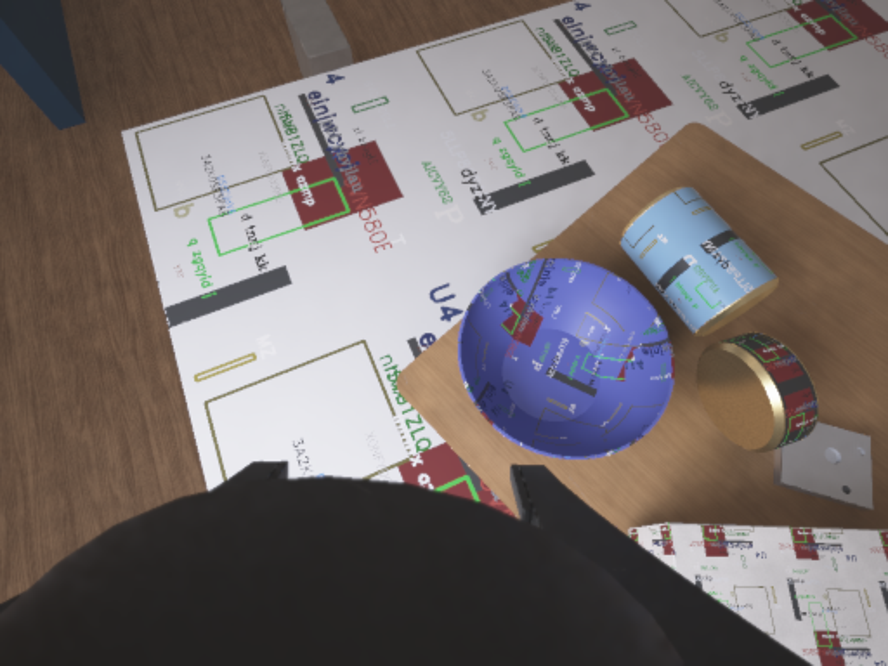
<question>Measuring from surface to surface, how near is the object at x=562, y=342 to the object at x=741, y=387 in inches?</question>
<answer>Around 1.3 inches.</answer>
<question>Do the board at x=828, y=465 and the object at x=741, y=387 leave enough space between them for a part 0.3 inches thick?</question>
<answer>Yes.</answer>
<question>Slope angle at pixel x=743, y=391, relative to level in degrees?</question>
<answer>Around 90 deg.</answer>
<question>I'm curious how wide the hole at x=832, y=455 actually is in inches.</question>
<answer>Around 0.5 inches.</answer>
